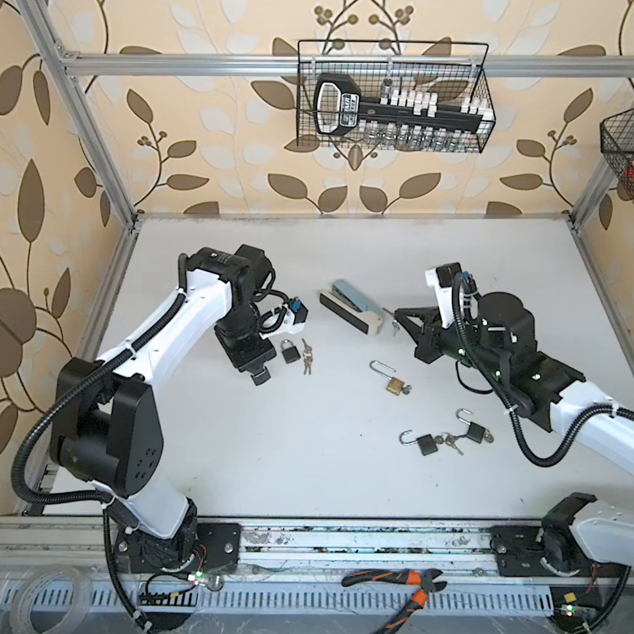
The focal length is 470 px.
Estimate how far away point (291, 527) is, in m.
0.783
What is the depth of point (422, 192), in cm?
120.7
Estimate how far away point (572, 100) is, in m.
1.013
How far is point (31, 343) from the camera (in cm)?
88.1
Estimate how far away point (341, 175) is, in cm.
116.5
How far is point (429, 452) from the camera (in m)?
0.855
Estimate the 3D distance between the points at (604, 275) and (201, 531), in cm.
106.1
